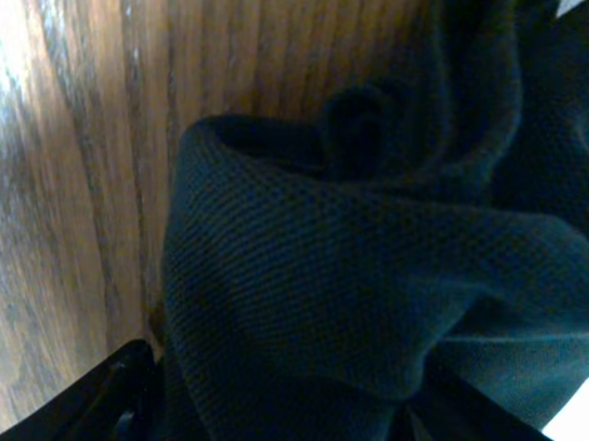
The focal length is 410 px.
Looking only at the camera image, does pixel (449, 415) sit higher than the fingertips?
no
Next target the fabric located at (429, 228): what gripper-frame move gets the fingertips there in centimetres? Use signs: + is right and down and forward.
[+2.4, -4.5, -1.9]
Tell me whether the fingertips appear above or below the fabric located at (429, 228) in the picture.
below
